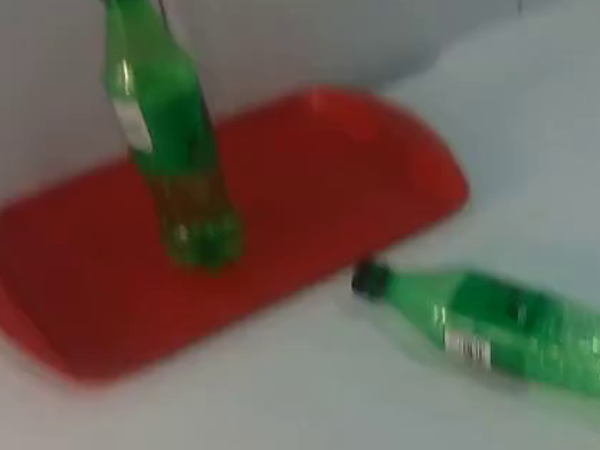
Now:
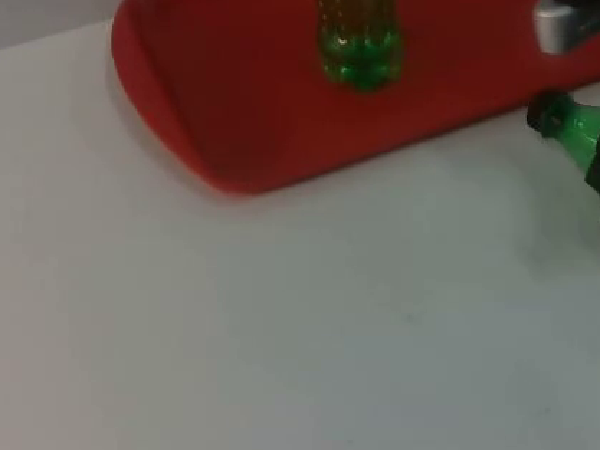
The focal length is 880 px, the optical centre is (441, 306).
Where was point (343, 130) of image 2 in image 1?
[195, 310]
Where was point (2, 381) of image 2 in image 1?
out of view
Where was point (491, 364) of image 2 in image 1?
out of view
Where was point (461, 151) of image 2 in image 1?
[308, 313]
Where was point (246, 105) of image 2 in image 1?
[99, 302]
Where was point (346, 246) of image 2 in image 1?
[209, 421]
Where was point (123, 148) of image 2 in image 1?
out of view
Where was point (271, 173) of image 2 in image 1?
[129, 363]
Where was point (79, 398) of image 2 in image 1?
out of view
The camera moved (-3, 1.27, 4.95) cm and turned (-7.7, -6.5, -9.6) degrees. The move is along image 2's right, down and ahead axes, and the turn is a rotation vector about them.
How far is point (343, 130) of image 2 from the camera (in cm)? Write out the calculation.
Same point in image 1: (195, 310)
Lens distortion: small
With the camera's turn undone = (195, 310) rotated by (7.7, 6.5, 9.6) degrees = (310, 160)
Shift in x = 310 − 343 = -33 px
Pixels from centre = 310 − 441 = -131 px
Depth = (focal length × move right − pixels from centre × move ahead) / shift = (880 × (-3) − (-131) × 4.95) / (-33) = (-2640 − (-648.45)) / (-33) = -1991.55 / (-33) = 60.4 cm
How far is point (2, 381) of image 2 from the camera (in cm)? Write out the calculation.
Same point in image 1: out of view, so can't triangulate
Depth ≈ 48.1 cm
